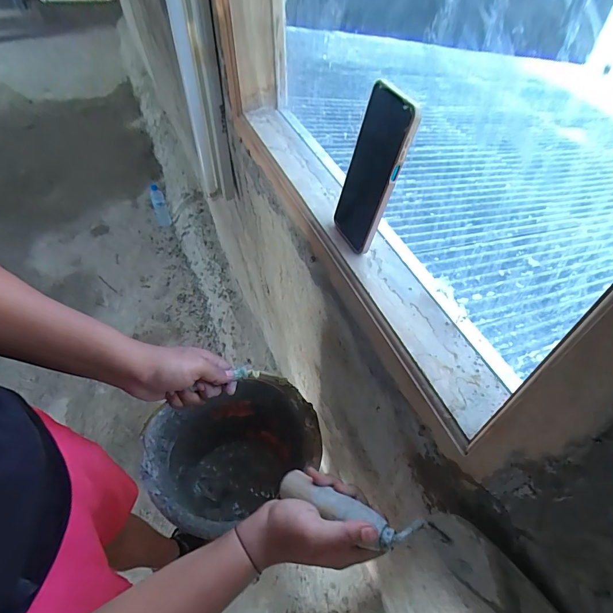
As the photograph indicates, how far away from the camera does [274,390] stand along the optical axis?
2.318ft

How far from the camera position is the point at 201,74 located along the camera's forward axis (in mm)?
768

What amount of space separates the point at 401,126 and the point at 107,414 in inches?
57.76

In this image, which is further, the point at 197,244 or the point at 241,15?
the point at 197,244

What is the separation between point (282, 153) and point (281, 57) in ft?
0.64

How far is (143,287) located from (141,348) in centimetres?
154.4

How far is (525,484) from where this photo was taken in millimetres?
236

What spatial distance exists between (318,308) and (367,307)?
0.22 metres

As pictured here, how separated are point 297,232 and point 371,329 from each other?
23.5 cm

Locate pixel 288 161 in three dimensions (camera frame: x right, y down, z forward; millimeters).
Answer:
(-24, -229, 628)

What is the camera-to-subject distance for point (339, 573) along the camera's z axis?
1027 millimetres

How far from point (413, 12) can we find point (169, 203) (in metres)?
2.11

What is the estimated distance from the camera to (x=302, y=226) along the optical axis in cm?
55.6

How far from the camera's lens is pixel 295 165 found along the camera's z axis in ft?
2.03

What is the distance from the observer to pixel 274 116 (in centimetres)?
70.8

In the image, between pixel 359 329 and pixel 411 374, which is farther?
pixel 359 329

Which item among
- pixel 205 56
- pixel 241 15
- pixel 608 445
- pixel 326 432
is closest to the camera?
pixel 608 445

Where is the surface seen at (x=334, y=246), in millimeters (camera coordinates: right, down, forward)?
(38, -73, 484)

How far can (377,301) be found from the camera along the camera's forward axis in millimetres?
416

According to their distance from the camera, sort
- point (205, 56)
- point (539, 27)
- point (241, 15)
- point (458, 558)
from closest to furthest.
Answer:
point (539, 27) < point (458, 558) < point (241, 15) < point (205, 56)

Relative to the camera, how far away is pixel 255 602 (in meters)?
1.03

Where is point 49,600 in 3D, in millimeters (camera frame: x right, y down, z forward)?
(-293, 340, 422)

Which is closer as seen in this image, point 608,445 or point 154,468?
point 608,445
